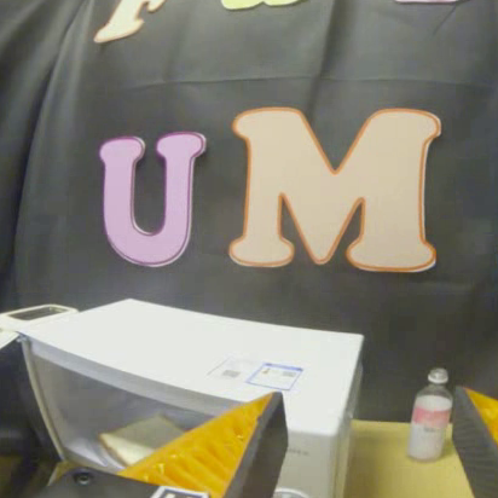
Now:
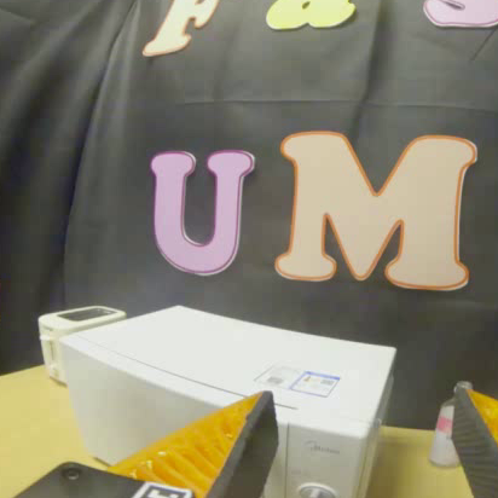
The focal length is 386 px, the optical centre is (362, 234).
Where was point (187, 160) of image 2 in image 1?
[137, 144]
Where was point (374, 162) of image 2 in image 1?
[331, 138]
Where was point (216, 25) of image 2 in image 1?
[170, 8]
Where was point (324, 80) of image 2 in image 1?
[279, 57]
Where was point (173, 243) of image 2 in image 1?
[123, 233]
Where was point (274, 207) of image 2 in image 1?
[227, 189]
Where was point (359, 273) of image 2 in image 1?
[319, 257]
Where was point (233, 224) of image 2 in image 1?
[185, 209]
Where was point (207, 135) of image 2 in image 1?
[158, 119]
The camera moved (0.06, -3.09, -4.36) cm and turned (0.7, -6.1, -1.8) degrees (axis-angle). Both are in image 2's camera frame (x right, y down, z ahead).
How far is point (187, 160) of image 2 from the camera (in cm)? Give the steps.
Same point in image 1: (137, 144)
Lens distortion: too large to triangulate
Estimated depth: about 81.1 cm
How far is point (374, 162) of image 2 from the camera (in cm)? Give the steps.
Same point in image 1: (331, 138)
Lens distortion: too large to triangulate
Estimated depth: about 72.0 cm
